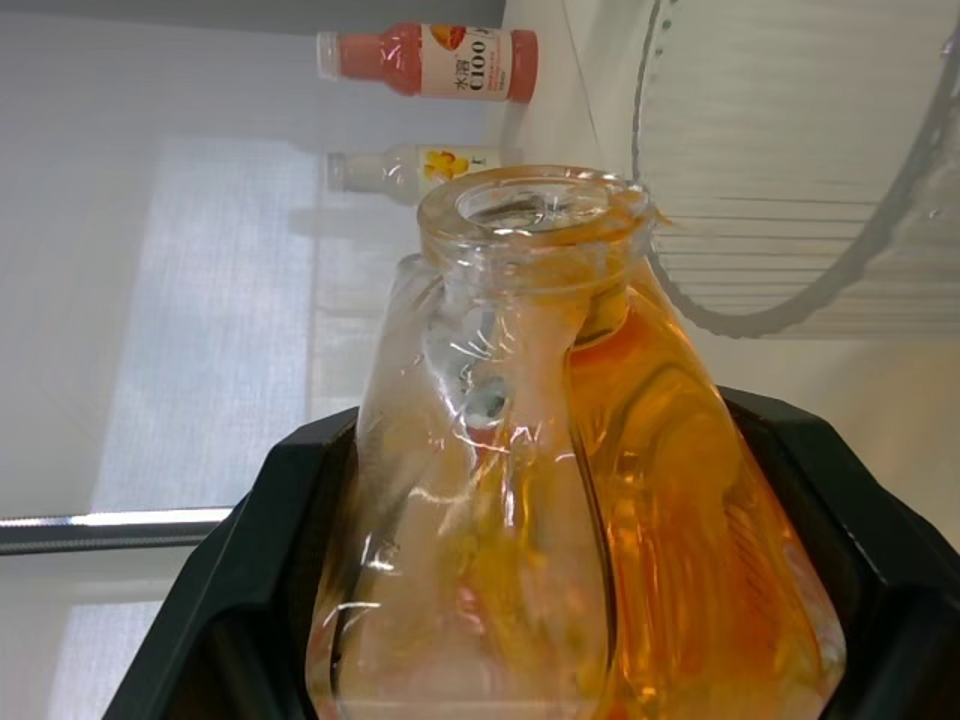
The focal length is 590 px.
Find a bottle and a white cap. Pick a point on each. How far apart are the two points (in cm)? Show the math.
Bottle: at (431, 60), depth ~ 52.7 cm
White cap: at (327, 41), depth ~ 52.7 cm
Difference in the image plane ~ 9.5 cm
Depth difference = 52.7 - 52.7 = 0.0 cm
Distance = sqrt(difference in the image plane**2 + depth difference**2) = sqrt(9.5**2 + 0.0**2) = 9.5 cm
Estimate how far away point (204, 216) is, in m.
0.891
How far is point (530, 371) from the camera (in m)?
0.074
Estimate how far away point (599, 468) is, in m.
0.069
